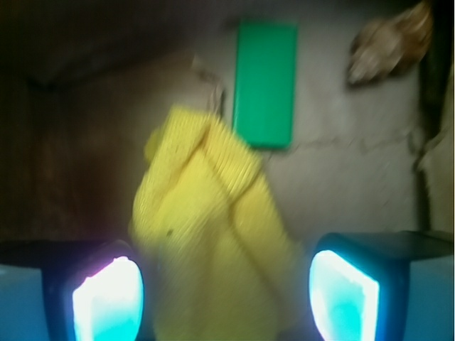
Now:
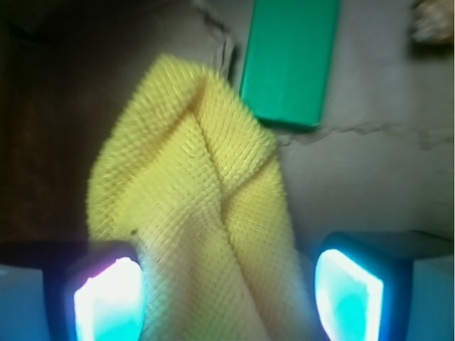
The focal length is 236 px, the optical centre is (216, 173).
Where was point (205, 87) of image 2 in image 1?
[210, 128]
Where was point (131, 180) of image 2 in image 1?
[164, 198]
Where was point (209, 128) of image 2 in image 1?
[214, 156]
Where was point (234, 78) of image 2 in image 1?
[224, 113]
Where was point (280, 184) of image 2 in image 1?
[267, 189]
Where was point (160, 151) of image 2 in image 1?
[183, 175]
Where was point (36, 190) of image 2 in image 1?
[60, 218]
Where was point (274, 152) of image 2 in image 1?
[261, 167]
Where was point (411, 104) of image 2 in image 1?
[352, 122]
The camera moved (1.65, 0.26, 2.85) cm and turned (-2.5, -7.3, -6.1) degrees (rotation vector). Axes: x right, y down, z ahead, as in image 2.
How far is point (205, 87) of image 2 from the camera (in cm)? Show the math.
In image 1: (210, 128)
Lens distortion: small
Corrected for the turn = (210, 128) rotated by (2.5, 7.3, 6.1) degrees = (246, 118)
Disparity in x = 246 − 205 = 41 px
Pixels from centre = 246 − 216 = 30 px
Depth = (focal length × move right − pixels from centre × move ahead) / disparity = (236 × 1.65 − 30 × 2.85) / 41 = (389.4 − 85.5) / 41 = 303.9 / 41 = 7.4 cm
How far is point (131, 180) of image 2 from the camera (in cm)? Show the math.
In image 1: (164, 198)
Lens distortion: small
Corrected for the turn = (164, 198) rotated by (2.5, 7.3, 6.1) degrees = (193, 183)
Disparity in x = 193 − 131 = 62 px
Pixels from centre = 193 − 216 = -23 px
Depth = (focal length × move right − pixels from centre × move ahead) / disparity = (236 × 1.65 − (-23) × 2.85) / 62 = (389.4 − (-65.55)) / 62 = 454.95 / 62 = 7.3 cm
